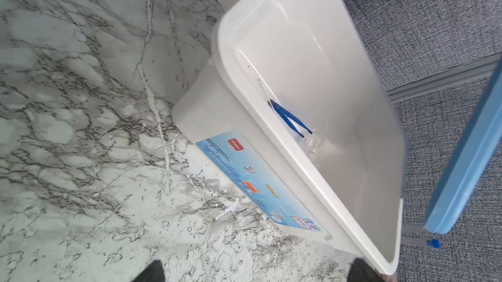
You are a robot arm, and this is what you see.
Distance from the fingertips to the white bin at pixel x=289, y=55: 33.4 centimeters.
